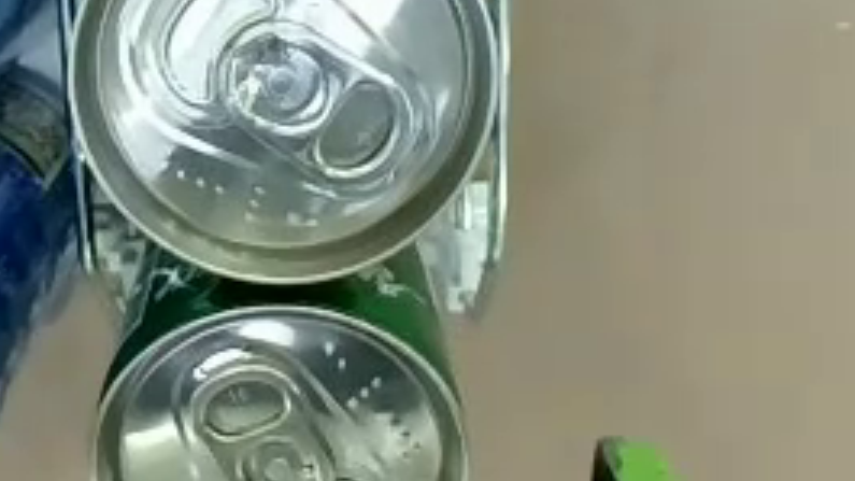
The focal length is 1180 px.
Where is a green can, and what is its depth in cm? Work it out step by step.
Pixel: (282, 430)
Endpoints: (97, 434), (462, 429)
Size in pixels = sqrt((462 - 97)^2 + (434 - 429)^2) = 365 px
Physical size ≈ 4.9 cm
Depth = focal length * physical size / size in pixels = 1180 * 4.9 / 365 = 15.8 cm
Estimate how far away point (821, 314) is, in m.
0.302
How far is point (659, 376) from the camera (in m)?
0.307
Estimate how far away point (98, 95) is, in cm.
13.9
